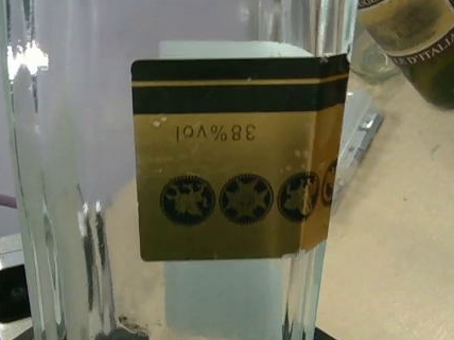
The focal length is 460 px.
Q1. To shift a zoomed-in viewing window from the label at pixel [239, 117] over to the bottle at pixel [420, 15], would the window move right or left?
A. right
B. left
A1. A. right

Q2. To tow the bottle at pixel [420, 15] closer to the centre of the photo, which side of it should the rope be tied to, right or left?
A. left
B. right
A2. A. left

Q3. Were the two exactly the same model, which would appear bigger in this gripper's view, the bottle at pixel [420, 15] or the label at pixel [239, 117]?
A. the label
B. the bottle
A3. A. the label

